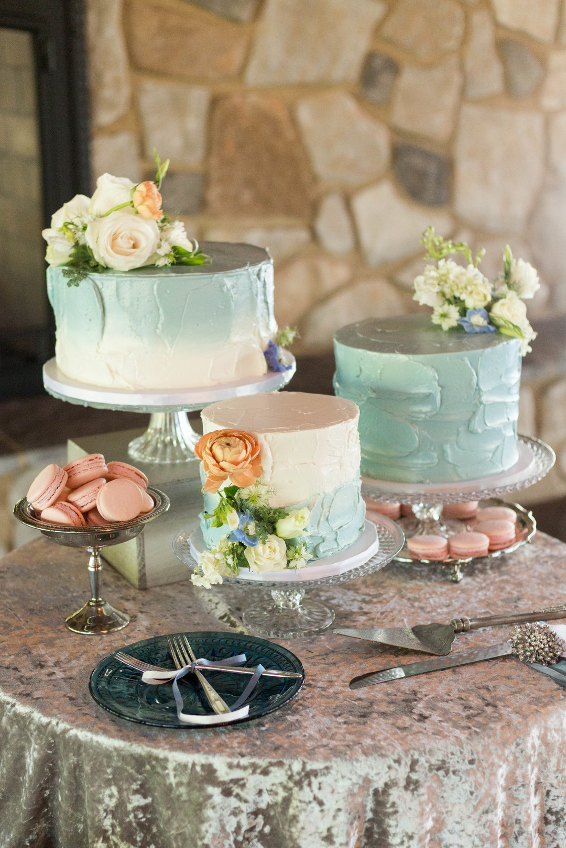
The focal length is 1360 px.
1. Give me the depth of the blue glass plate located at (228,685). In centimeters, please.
129.6 cm
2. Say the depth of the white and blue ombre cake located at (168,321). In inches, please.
61.4 in
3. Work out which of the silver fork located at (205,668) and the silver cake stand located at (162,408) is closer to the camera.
The silver fork
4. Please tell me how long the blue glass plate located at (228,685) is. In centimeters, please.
20.4 cm
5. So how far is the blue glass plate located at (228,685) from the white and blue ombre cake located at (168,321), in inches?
18.1 in
